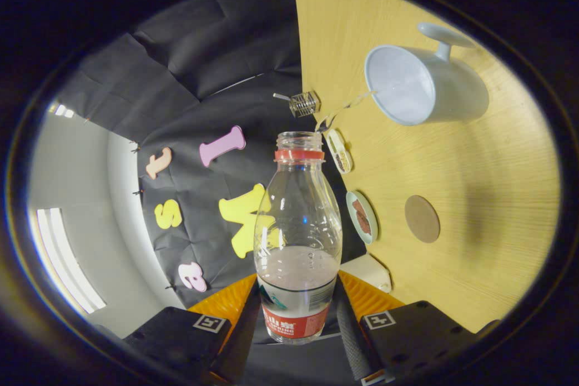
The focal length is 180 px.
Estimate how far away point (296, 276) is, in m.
0.098
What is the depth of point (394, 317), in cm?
6.0
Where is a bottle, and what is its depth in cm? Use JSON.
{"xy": [297, 225], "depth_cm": 9.8}
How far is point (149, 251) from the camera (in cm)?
111.2
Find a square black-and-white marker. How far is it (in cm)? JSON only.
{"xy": [379, 320], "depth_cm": 6.1}
